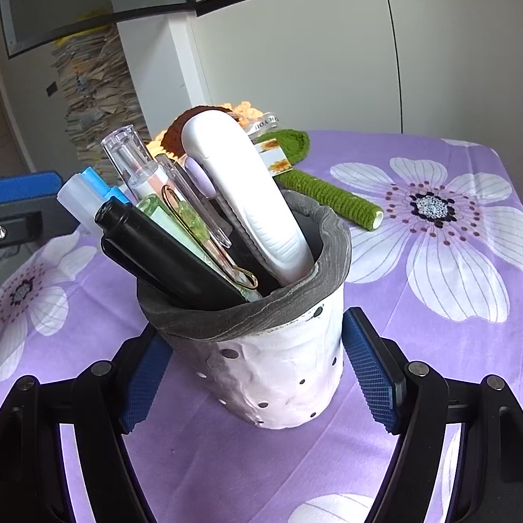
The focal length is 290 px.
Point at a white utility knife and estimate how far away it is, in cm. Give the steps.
Pixel: (249, 201)
Endpoints: (231, 208), (273, 179)
Span in the image = sqrt((273 - 231)^2 + (208 - 179)^2) = 51 px
Physical span: about 1.6 cm
Distance = focal length * physical span / span in the image = 290 * 1.6 / 51 = 9.1 cm
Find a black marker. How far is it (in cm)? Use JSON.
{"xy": [165, 256], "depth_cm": 6.7}
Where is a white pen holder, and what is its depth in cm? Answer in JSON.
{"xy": [287, 364], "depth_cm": 8.3}
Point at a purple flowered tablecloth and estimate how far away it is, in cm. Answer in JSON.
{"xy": [449, 313], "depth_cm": 15.2}
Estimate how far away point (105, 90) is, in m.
0.981
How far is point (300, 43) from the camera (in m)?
0.552
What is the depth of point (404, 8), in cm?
39.2
